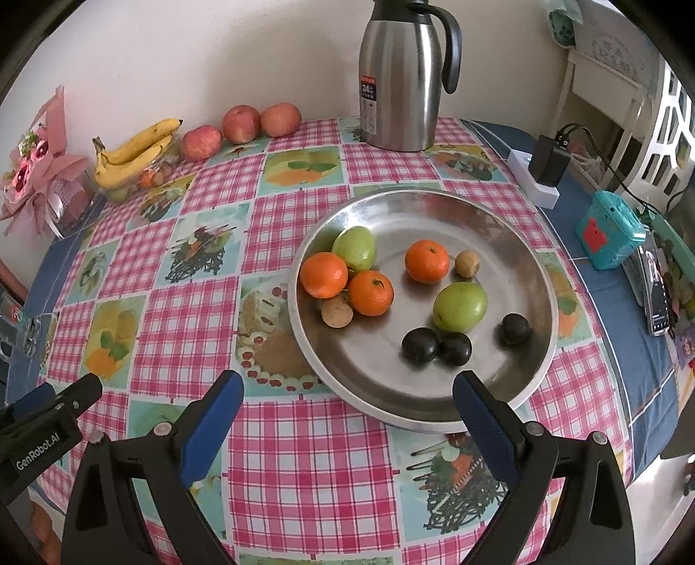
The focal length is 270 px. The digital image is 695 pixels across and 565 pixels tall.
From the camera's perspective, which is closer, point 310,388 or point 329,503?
point 329,503

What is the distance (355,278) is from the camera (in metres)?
0.208

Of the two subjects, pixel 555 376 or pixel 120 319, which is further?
pixel 120 319

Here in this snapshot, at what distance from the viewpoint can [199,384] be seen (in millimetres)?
196

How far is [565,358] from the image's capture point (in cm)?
18.6

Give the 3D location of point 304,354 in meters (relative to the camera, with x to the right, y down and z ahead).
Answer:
(-0.028, 0.037, 0.174)

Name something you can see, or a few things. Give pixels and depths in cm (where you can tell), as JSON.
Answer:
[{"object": "phone", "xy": [656, 287]}, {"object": "steel jug", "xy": [400, 74], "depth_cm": 25.5}, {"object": "teal box", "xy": [608, 230]}, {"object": "round metal plate", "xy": [393, 374], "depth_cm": 19.5}]

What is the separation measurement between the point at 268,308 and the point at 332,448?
131 millimetres

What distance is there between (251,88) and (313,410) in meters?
0.535

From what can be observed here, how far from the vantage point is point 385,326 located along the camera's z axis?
0.712 feet

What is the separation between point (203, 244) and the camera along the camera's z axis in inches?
11.01

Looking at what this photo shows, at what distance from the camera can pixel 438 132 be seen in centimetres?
40.0

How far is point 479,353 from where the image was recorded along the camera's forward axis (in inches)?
7.79

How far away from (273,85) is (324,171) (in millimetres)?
257

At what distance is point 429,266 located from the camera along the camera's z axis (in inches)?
8.29

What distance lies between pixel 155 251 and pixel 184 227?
0.053 metres

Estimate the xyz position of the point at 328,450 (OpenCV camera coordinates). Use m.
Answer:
(-0.013, 0.107, 0.167)

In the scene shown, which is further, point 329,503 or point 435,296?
point 435,296
